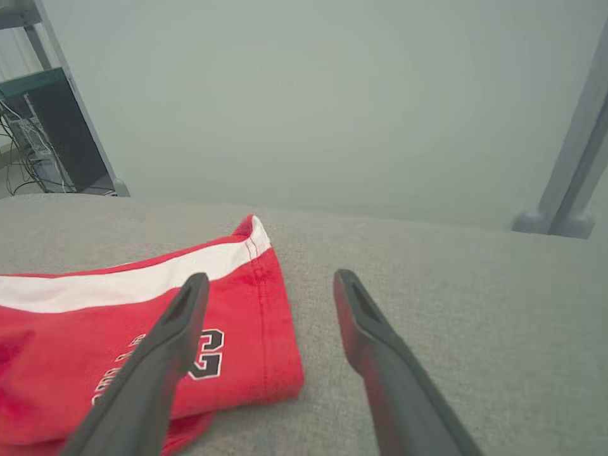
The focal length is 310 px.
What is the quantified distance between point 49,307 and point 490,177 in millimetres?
613

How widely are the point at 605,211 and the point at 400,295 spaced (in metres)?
0.503

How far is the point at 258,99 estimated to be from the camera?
1.967 ft

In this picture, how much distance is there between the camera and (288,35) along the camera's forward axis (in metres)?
0.532

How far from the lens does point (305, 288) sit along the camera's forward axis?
235 mm

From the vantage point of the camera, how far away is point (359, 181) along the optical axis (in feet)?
2.037

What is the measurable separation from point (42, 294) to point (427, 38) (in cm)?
55.9

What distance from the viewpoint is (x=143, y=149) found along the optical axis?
69.7 cm

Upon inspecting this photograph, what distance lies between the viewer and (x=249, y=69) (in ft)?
1.890

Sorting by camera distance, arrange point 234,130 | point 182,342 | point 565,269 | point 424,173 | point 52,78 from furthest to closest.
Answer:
point 52,78 > point 234,130 > point 424,173 > point 565,269 > point 182,342

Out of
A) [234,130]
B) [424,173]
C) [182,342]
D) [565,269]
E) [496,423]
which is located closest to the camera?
[182,342]

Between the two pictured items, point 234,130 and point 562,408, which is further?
point 234,130

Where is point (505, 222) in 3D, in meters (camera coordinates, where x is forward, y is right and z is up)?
(0.579, 0.345, 0.008)

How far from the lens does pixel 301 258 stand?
0.881 feet

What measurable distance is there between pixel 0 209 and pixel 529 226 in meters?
0.866

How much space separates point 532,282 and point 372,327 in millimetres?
212

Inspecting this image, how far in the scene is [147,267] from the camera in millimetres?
229

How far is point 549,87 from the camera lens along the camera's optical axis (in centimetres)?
47.2

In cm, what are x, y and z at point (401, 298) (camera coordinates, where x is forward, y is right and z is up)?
(22.4, 6.7, -5.0)

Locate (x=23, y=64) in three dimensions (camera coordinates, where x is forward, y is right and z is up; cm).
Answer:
(155.1, -151.9, 89.8)

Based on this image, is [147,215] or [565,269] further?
[147,215]

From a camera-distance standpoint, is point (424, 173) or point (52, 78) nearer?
point (424, 173)

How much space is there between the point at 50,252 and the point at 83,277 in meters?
0.130
